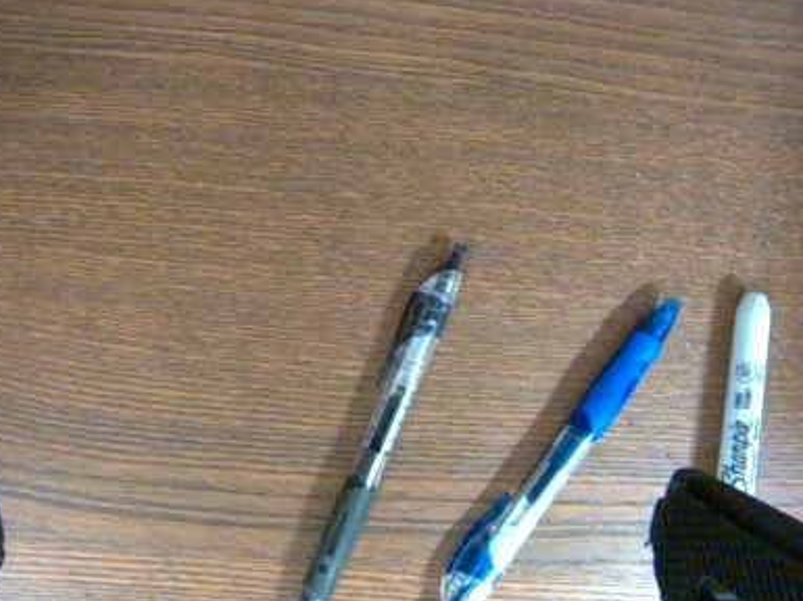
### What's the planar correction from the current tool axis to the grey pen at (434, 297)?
right by 3.4 cm, down by 3.9 cm

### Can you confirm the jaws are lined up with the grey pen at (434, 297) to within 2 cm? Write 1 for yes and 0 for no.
0

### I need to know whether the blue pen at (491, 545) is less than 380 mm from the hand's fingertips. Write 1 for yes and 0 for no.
1

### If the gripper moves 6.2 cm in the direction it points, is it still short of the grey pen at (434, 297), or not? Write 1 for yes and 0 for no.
1

